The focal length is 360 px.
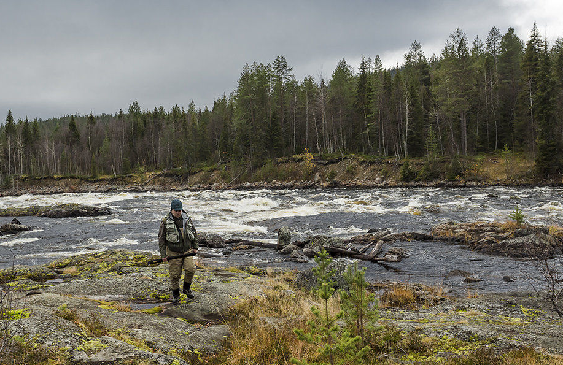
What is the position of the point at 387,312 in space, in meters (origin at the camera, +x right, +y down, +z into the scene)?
(2.49, 3.08, 8.50)

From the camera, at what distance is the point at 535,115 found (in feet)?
168

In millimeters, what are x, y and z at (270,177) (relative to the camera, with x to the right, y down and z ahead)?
(-2139, -869, 68776)

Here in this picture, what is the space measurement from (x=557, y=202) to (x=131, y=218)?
116 feet

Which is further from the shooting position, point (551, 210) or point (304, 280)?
point (551, 210)

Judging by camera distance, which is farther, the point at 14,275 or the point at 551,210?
the point at 551,210

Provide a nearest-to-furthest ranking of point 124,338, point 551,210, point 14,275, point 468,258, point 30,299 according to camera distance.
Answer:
point 124,338 → point 30,299 → point 14,275 → point 468,258 → point 551,210

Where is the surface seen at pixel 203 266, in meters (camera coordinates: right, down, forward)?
(-3.14, 3.38, 14.36)

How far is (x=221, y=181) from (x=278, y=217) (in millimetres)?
44762

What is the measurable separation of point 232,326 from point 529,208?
90.2 ft

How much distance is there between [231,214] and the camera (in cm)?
3390

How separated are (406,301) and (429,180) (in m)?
45.8

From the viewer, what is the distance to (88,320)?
5995mm

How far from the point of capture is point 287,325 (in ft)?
22.1

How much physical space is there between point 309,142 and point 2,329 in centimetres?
7433

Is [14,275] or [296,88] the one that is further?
[296,88]

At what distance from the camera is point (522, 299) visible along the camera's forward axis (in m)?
9.20

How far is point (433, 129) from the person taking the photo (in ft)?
201

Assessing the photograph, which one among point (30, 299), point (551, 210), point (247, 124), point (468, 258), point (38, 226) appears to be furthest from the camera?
point (247, 124)

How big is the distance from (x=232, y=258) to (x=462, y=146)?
54.0 meters

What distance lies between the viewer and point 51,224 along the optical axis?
3282 centimetres

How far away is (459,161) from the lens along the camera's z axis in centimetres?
5215

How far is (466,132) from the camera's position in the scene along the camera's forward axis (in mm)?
60761
